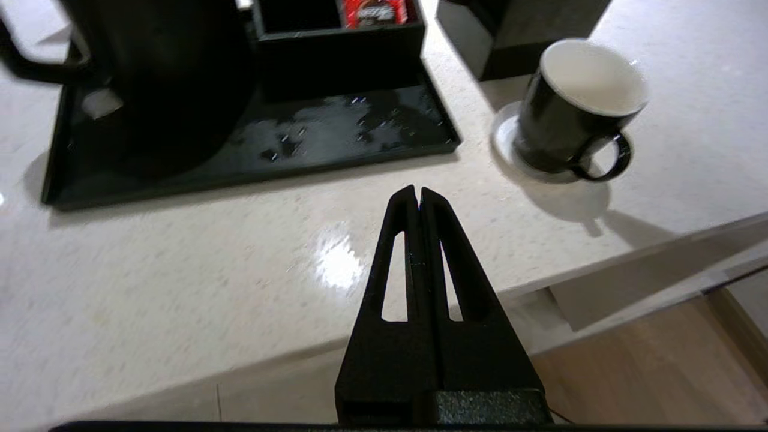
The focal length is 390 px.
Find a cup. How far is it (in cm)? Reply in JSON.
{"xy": [588, 87], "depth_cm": 36.2}
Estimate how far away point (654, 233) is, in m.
0.368
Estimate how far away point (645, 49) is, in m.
0.504
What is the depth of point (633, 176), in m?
0.399
